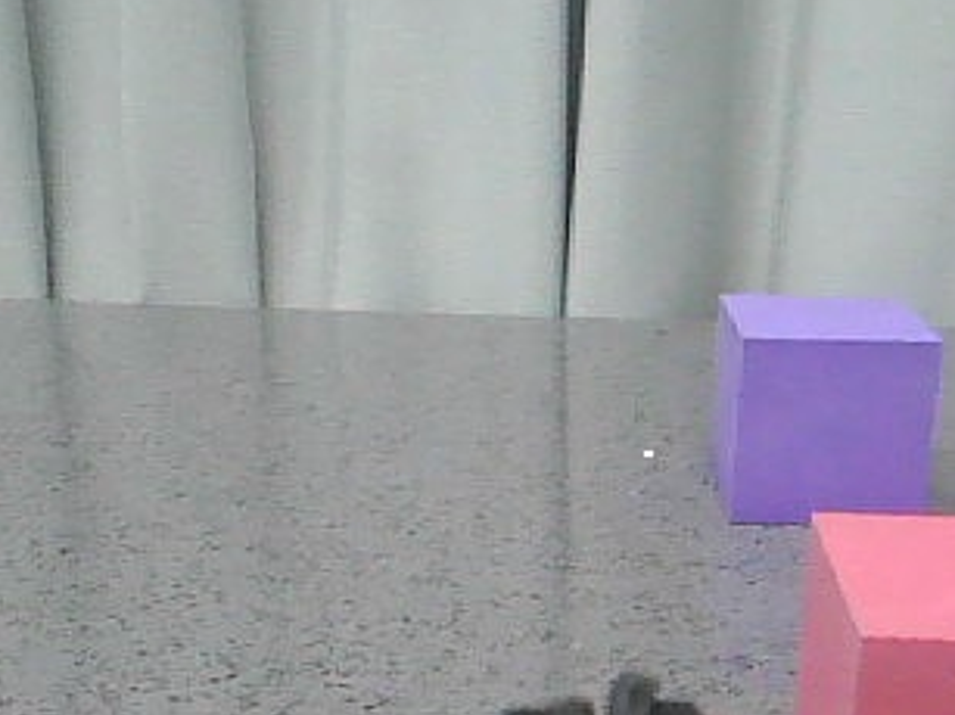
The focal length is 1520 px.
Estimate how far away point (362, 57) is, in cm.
68.8
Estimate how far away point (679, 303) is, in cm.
73.6
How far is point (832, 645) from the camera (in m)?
0.286
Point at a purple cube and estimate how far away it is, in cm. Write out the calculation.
Position in the image: (825, 380)
Opposite edges: (720, 406), (934, 414)
Size in pixels = sqrt((934 - 720)**2 + (414 - 406)**2) = 214 px
True size ~ 6.5 cm
Distance = focal length * true size / size in pixels = 1520 * 6.5 / 214 = 46.2 cm
